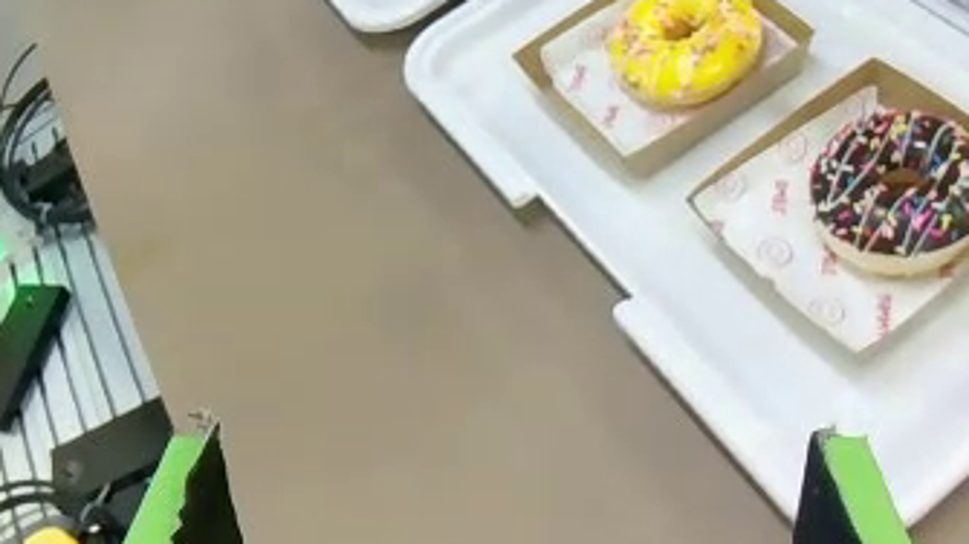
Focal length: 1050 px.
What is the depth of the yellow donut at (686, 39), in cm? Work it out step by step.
Real span ≈ 9.2 cm
Edge pixels: (619, 77), (753, 9)
Apparent span = √((753 − 619)² + (77 − 9)²) = 150 px
Distance from the camera = focal length × real span ÷ apparent span = 1050 × 9.2 ÷ 150 = 64.4 cm
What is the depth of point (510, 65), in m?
0.691
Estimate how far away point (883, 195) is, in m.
0.493
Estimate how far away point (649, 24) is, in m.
0.637
